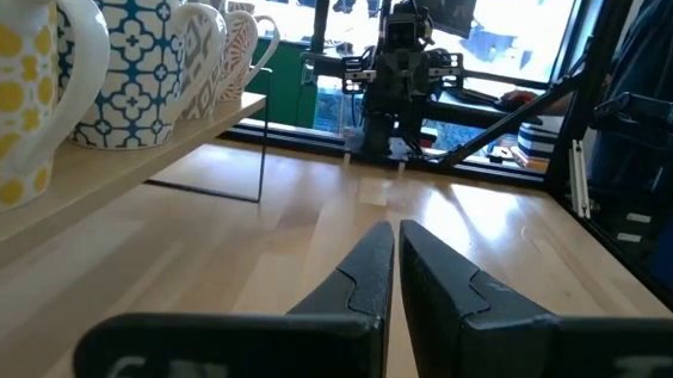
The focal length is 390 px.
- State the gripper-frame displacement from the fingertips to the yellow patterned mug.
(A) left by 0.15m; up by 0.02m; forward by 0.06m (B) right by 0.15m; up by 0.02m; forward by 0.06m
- A
